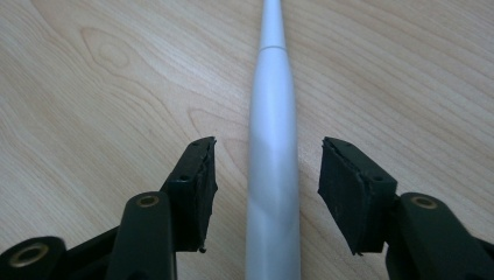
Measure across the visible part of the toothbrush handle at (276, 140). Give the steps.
Actual span ≈ 2.3 cm
Opposite edges: (249, 140), (296, 140)
Span in the image = 296 - 249 = 47 px
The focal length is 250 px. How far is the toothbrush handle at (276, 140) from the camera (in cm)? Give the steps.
Distance from the camera = focal length × actual span / span in the image = 250 × 2.3 / 47 = 12.2 cm
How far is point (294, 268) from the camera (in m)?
0.110
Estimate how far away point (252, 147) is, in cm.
12.6
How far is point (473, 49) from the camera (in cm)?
14.3
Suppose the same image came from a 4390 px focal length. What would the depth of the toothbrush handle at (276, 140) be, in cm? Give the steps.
Distance from the camera = focal length × actual span / span in the image = 4390 × 2.3 / 47 = 214.8 cm
